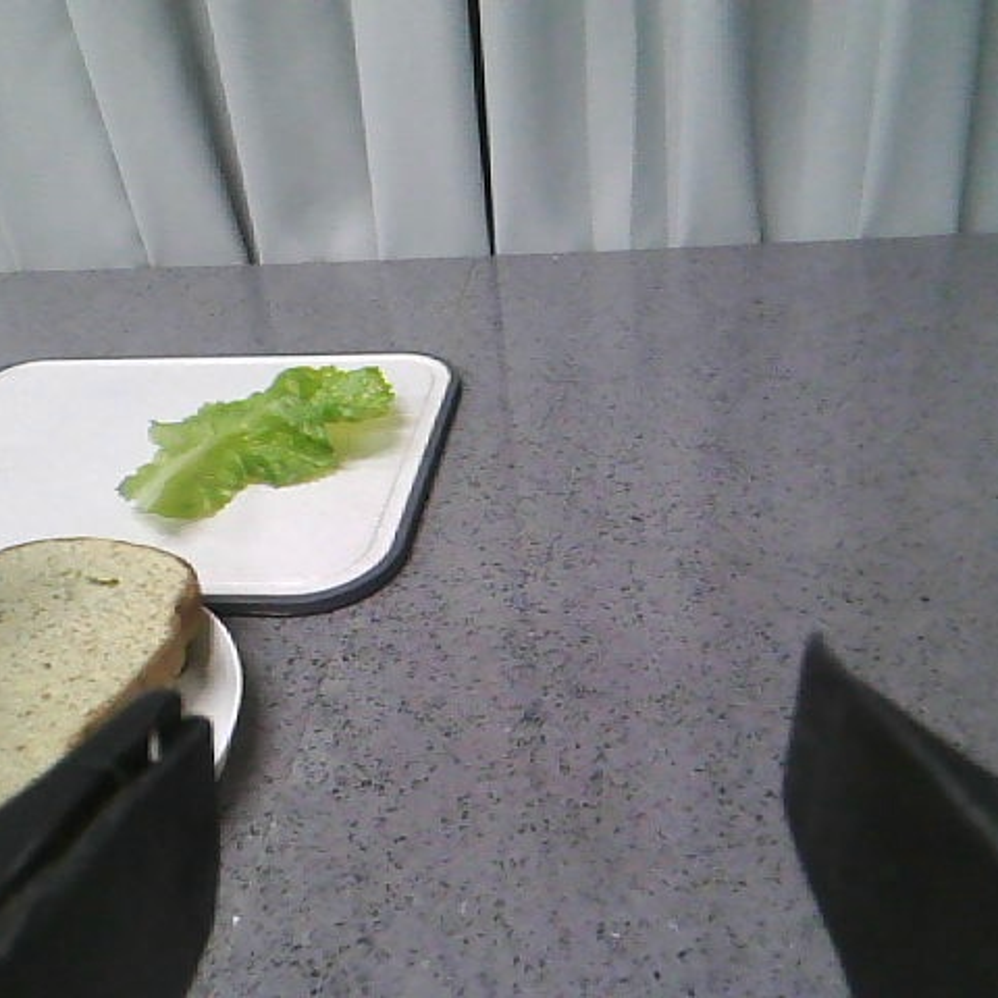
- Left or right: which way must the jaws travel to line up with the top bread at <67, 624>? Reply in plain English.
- Left, no doubt.
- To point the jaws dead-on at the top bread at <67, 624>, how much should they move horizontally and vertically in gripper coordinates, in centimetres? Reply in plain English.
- Move 15.6 cm left and 11.5 cm down.
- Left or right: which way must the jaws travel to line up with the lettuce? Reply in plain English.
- Left, no doubt.
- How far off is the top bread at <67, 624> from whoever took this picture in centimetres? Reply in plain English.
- About 38.3 cm.
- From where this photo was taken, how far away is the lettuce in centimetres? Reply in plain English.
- It's roughly 53.1 cm from the lens.
